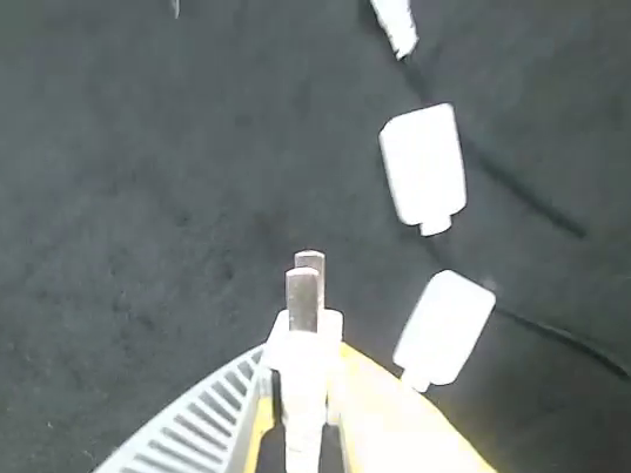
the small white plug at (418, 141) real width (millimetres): 36
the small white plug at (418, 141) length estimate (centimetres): 6.1
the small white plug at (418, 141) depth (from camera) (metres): 0.254
